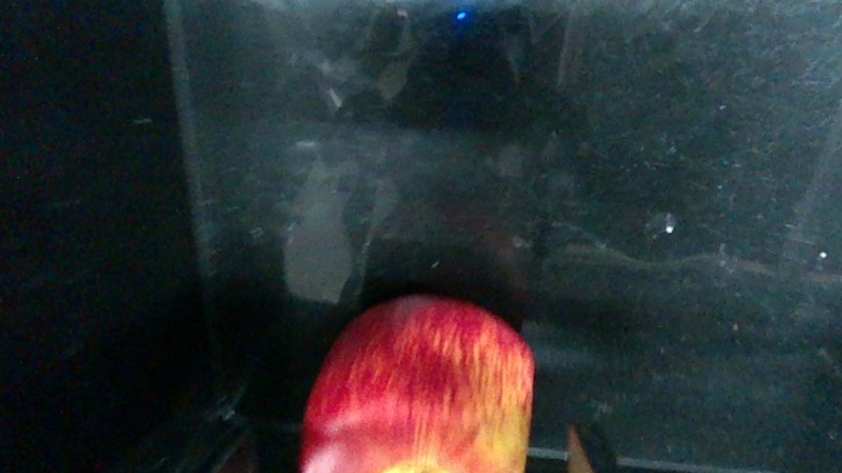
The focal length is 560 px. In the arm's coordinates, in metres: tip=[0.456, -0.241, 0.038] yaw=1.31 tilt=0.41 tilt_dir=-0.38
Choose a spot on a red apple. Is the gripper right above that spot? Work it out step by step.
Red apple: at (418, 445)
Going straight down, the gripper lands at: (415, 439)
Offset right in the image: about 0.002 m
Offset up in the image: about 0.014 m
Image right, in the arm's axes = (cos(yaw), sin(yaw)) = (cos(1.31), sin(1.31)) = (0.258, 0.966)
Image up, in the arm's axes = (-sin(yaw), cos(yaw)) = (-0.966, 0.258)
Move = offset right * image right + offset up * image up = 0.002 * (0.258, 0.966) + 0.014 * (-0.966, 0.258) = (-0.013, 0.006) m
New position = tip + move = (0.456, -0.241) + (-0.013, 0.006) = (0.443, -0.235) m
Distance to move = sqrt((-0.013)^2 + 0.006^2) = 0.014 m
Lined up (within 0.02 m)? 0.014 < 0.02, so yes
